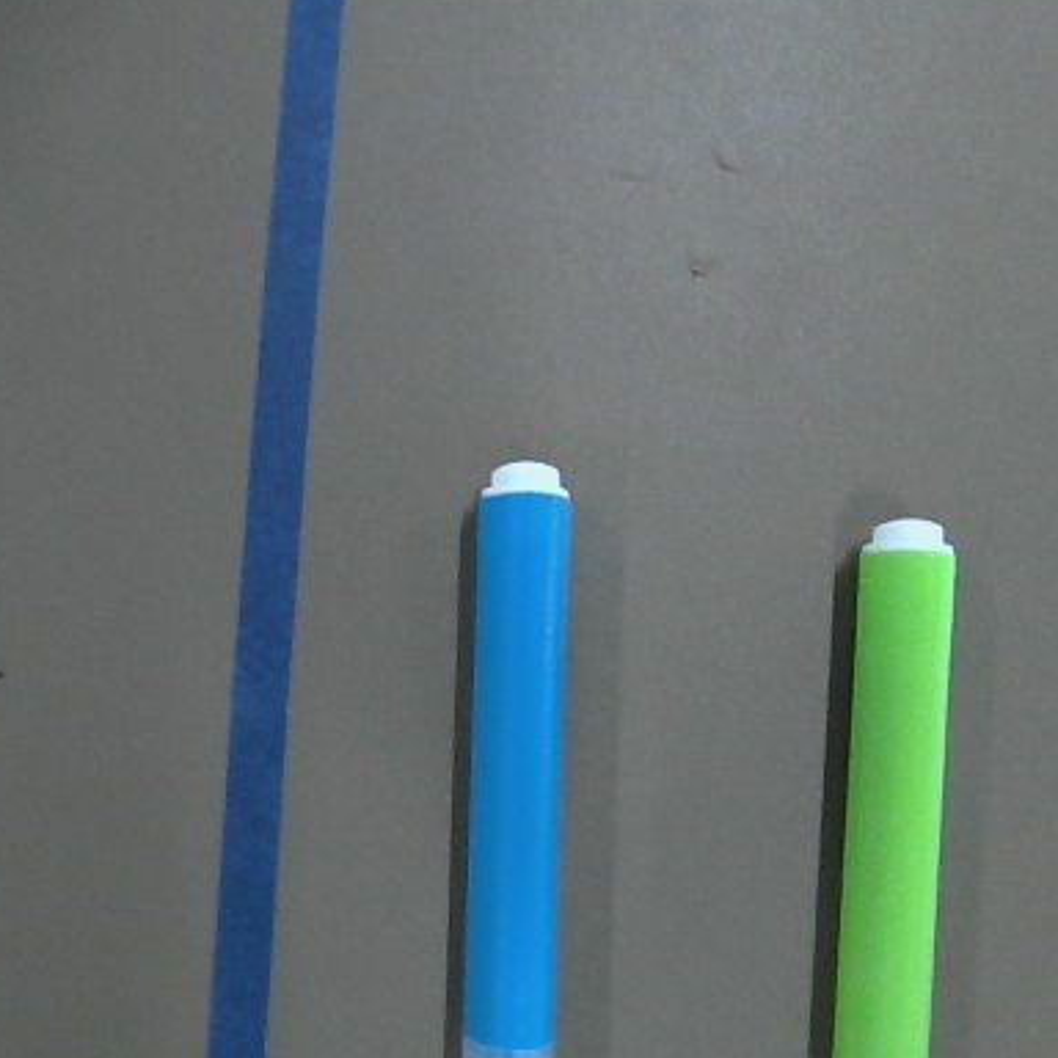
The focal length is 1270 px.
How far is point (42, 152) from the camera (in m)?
0.231
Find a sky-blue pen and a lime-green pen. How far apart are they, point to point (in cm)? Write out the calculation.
Sky-blue pen: at (527, 511), depth ≈ 21.4 cm
Lime-green pen: at (905, 560), depth ≈ 21.6 cm
Gap in the image plane ≈ 6.5 cm
Depth gap = 21.6 − 21.4 = 0.2 cm
Distance = √(gap in the image plane² + depth gap²) = √(6.5² + 0.2²) = 6.5 cm
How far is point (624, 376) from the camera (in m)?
0.231
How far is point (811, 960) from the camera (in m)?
0.222
